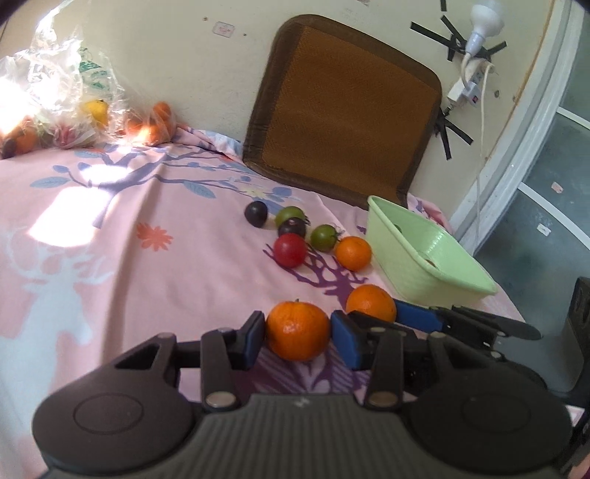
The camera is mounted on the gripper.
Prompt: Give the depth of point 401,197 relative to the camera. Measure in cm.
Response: 58.9 cm

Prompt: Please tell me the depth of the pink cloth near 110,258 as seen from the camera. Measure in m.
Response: 0.147 m

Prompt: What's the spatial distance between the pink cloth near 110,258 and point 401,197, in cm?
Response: 57.8 cm

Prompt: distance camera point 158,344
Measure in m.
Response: 0.085 m

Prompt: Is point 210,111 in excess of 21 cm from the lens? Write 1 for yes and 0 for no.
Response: 1

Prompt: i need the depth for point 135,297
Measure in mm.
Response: 140 mm

